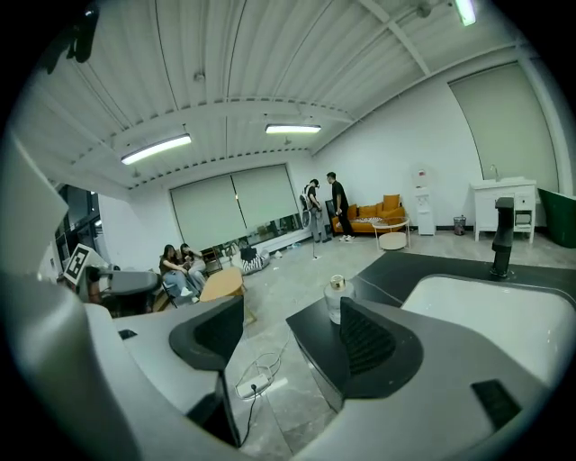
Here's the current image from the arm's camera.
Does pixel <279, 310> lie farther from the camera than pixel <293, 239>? No
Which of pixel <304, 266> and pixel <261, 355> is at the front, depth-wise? pixel <261, 355>
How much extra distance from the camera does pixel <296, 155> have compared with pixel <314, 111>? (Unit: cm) 209
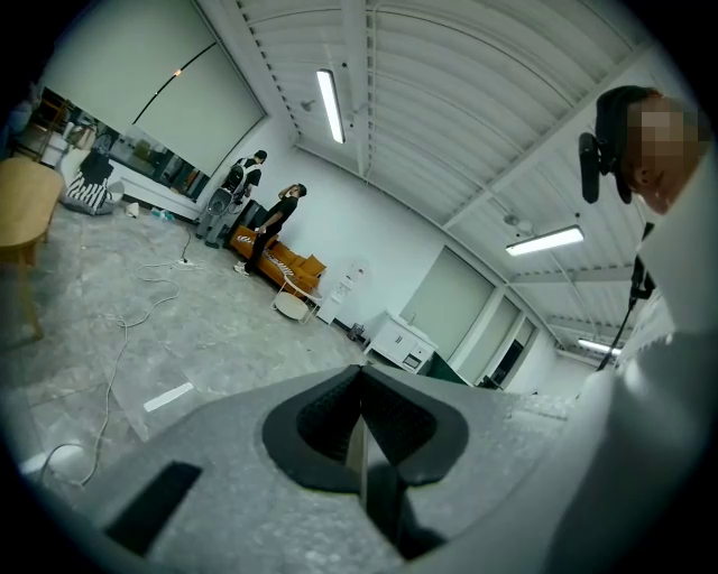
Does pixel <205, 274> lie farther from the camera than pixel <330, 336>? No
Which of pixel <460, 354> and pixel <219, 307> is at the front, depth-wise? pixel <219, 307>
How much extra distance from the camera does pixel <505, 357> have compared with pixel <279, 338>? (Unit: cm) 164
